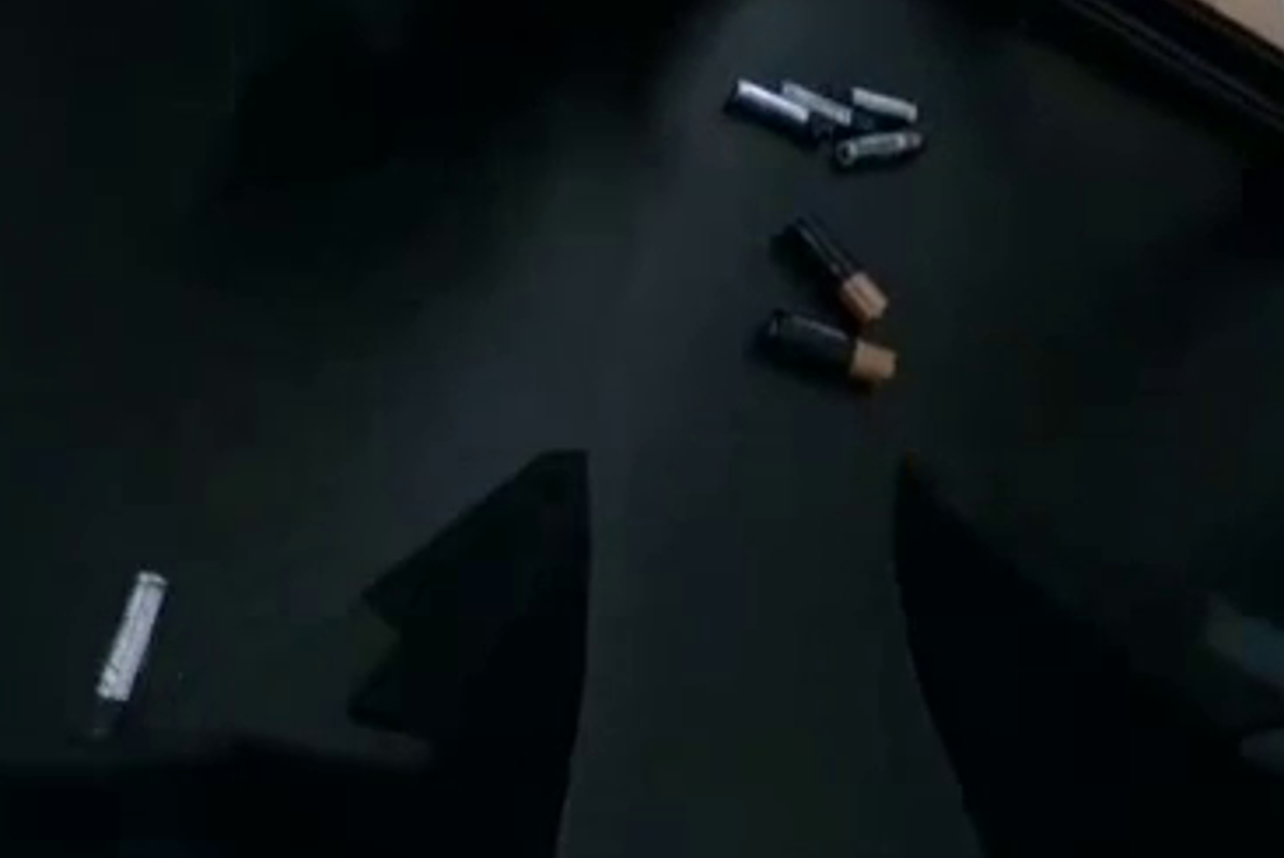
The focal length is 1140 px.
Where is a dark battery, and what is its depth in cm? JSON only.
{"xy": [809, 344], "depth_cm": 40.5}
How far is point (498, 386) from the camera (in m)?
0.363
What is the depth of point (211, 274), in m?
0.345
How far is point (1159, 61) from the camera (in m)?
0.589
